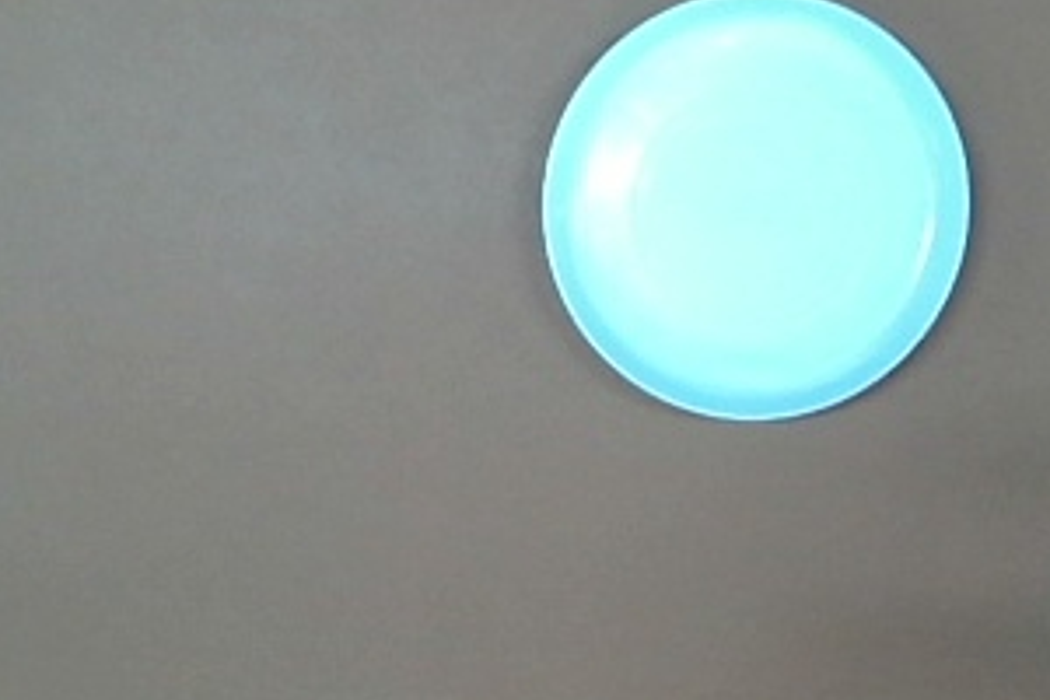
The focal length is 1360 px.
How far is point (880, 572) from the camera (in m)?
0.630
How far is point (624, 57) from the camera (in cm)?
59.2
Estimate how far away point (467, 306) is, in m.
0.629
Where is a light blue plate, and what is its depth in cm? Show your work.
Position in the image: (757, 183)
Opposite edges: (544, 204), (967, 204)
Apparent span = 967 - 544 = 423 px
Actual span ≈ 18.6 cm
Depth = focal length × actual span / apparent span = 1360 × 18.6 / 423 = 59.8 cm
